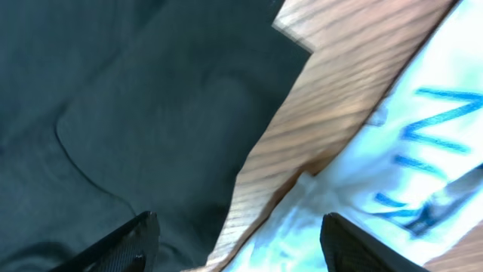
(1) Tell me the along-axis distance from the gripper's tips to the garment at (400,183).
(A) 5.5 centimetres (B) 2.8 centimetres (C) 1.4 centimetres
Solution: A
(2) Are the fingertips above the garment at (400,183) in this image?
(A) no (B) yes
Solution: A
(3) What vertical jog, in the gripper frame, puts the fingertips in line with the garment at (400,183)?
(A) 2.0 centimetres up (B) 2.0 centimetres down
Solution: B
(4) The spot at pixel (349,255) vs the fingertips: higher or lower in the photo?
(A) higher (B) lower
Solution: B
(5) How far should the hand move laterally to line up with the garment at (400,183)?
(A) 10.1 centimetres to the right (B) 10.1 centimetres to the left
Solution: A
